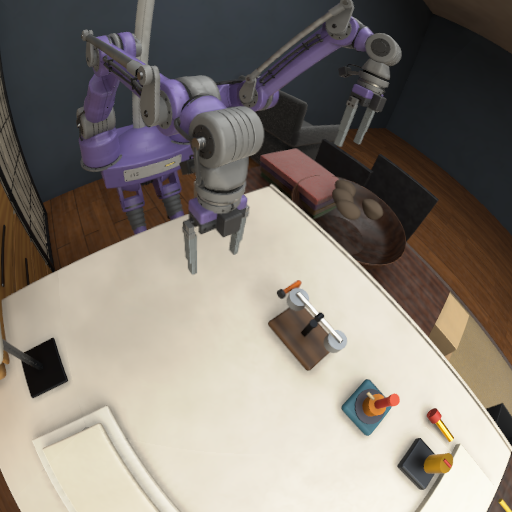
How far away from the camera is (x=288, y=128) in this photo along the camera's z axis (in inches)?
74.23

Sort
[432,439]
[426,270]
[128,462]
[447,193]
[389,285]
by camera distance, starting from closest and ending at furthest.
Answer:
[128,462], [432,439], [389,285], [426,270], [447,193]

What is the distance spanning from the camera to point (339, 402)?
50.1cm

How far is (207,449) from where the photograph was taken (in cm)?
39.6

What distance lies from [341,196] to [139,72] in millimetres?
885

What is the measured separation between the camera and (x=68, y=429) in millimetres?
329

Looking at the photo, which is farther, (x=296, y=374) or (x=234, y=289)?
(x=234, y=289)

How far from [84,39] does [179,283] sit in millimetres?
615

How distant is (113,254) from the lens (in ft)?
2.10

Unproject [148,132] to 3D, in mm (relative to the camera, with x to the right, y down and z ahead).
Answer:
(-407, -468, 817)

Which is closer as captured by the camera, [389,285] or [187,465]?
[187,465]

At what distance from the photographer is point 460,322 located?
3.240ft

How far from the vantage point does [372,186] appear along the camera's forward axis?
176.3 cm

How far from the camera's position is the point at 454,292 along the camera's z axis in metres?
1.81

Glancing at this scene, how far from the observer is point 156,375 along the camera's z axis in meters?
0.47

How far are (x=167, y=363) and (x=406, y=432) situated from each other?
624 millimetres

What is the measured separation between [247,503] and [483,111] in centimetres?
599.4

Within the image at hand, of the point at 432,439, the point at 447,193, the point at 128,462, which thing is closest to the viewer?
the point at 128,462

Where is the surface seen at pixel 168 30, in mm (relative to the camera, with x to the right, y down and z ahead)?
(-678, -1748, 1314)

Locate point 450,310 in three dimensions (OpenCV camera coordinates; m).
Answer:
(1.020, 0.286, 1.026)

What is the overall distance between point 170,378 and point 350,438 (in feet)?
1.42

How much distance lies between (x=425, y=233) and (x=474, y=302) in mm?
933

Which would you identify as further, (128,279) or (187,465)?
(128,279)
